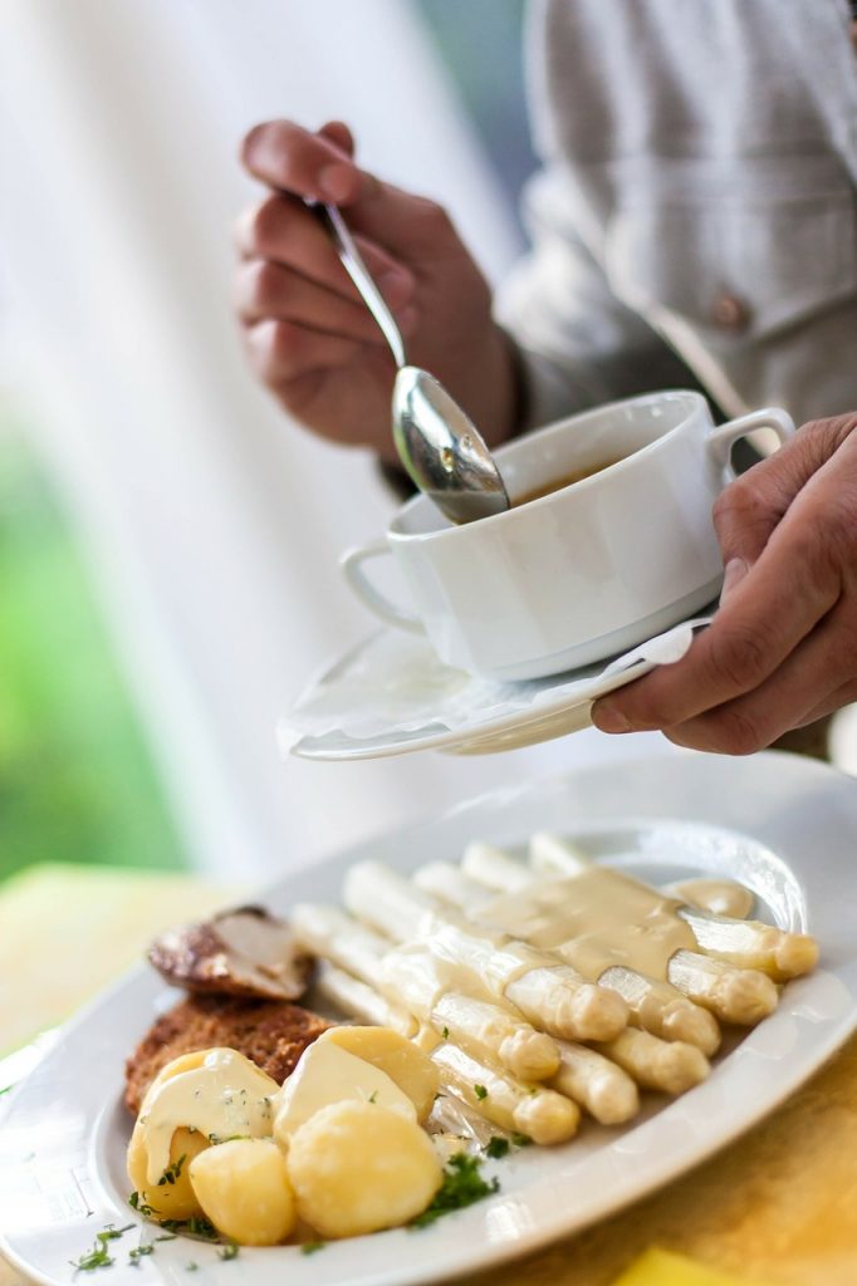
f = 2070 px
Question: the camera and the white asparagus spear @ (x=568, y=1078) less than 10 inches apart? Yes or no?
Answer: no

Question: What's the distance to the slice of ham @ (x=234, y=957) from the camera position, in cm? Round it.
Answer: 78 centimetres

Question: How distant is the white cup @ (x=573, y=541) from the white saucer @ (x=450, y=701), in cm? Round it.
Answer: 9 centimetres

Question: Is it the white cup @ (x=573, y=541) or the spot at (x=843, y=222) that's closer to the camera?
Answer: the white cup @ (x=573, y=541)

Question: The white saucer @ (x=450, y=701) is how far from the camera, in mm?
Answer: 740 millimetres

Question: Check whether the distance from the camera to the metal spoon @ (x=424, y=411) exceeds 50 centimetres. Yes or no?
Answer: yes

